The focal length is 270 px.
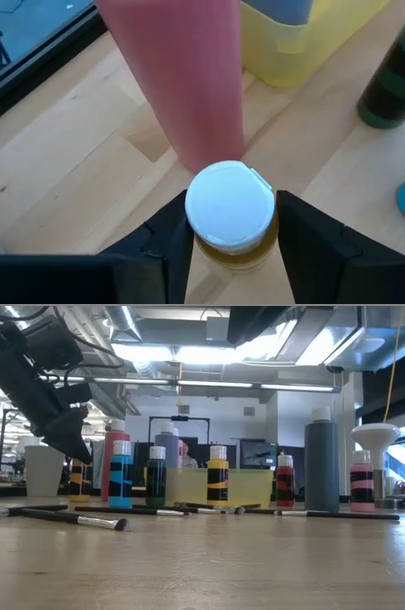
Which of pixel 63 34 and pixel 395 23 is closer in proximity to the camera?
pixel 395 23

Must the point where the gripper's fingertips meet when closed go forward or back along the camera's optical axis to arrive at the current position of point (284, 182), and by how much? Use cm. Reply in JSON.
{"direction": "forward", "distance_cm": 6.9}

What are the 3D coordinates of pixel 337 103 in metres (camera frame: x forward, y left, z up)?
(0.195, -0.098, 0.035)

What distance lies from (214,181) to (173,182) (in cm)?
10.8

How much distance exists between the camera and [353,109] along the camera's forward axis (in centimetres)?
19.2

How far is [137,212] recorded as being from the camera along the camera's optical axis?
184mm

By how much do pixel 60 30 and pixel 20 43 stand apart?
164.8 cm

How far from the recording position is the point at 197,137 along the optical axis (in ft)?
0.500

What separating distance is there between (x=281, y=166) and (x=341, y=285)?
12.7 cm

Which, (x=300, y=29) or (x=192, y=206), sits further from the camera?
(x=300, y=29)

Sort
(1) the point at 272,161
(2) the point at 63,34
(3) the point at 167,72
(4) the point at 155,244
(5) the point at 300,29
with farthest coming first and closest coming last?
1. (2) the point at 63,34
2. (1) the point at 272,161
3. (5) the point at 300,29
4. (3) the point at 167,72
5. (4) the point at 155,244

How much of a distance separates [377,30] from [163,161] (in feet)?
0.659

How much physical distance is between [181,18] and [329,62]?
168 mm

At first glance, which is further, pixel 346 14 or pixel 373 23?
pixel 373 23

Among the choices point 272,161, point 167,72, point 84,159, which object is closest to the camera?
point 167,72

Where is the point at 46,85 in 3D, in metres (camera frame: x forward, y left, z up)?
(0.244, 0.138, 0.059)

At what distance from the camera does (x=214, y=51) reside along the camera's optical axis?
102mm

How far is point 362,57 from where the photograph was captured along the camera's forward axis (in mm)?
208

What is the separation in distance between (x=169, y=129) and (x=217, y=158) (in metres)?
0.038

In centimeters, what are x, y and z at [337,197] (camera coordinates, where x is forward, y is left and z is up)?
(16.8, -8.4, -2.9)

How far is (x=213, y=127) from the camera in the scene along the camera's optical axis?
145 millimetres

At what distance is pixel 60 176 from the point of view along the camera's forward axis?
0.672 ft

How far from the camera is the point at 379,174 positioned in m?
0.170

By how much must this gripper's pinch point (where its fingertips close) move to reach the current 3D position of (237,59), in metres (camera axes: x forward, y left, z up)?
(0.011, -0.003, 0.061)

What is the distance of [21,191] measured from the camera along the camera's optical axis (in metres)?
0.204

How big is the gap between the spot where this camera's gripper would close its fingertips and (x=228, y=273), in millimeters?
73

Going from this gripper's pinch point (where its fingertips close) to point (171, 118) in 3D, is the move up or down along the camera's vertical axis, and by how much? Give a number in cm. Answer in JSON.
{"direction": "up", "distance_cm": 3.7}
